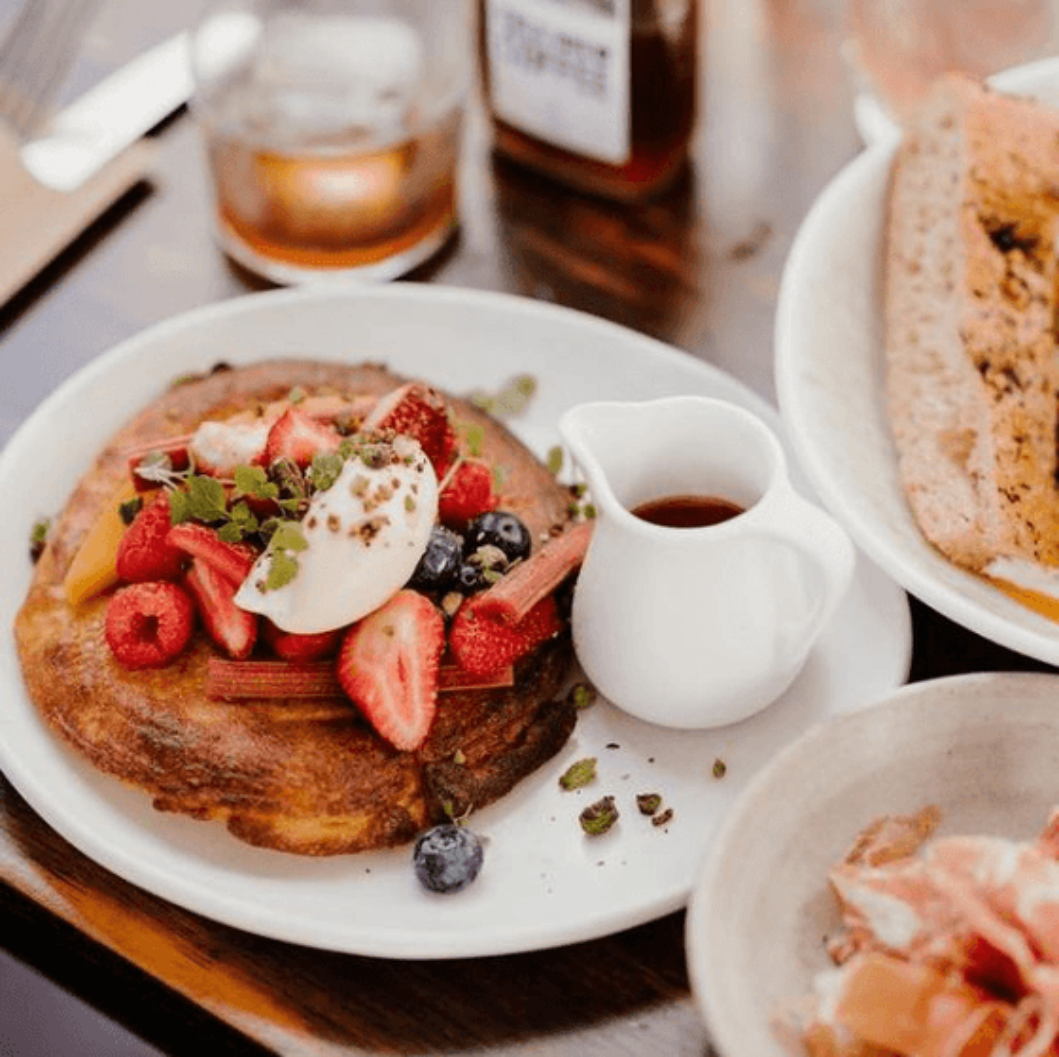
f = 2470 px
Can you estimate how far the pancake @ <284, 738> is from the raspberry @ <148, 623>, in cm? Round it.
4

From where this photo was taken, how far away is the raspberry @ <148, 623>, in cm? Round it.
60

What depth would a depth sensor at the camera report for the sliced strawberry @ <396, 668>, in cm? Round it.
59

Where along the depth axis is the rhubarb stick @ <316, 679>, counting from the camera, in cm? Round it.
60

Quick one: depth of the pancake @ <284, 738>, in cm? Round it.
59

